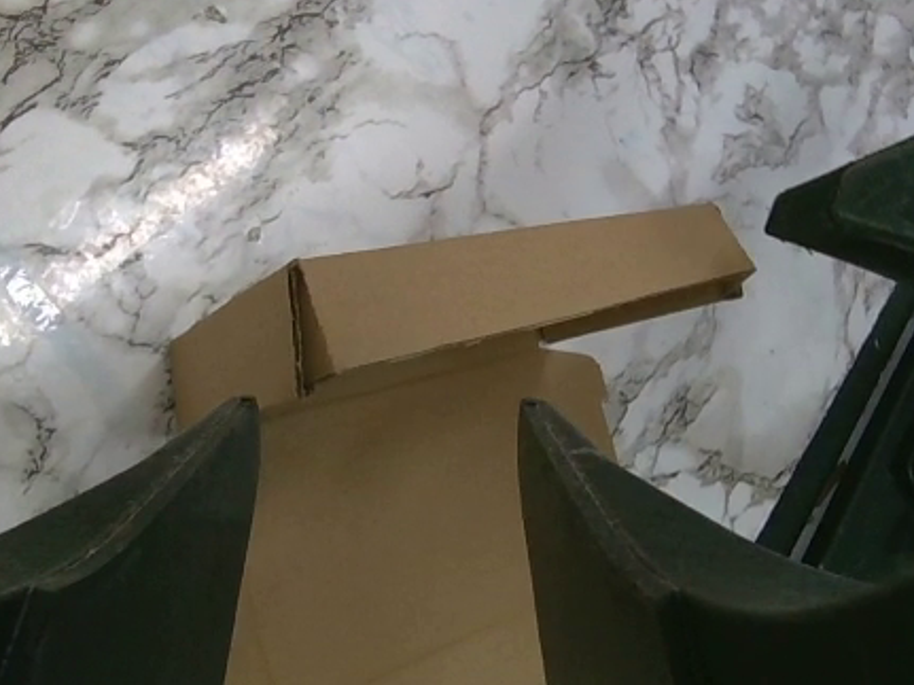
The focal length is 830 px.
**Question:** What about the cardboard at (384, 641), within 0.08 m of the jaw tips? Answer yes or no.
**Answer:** No.

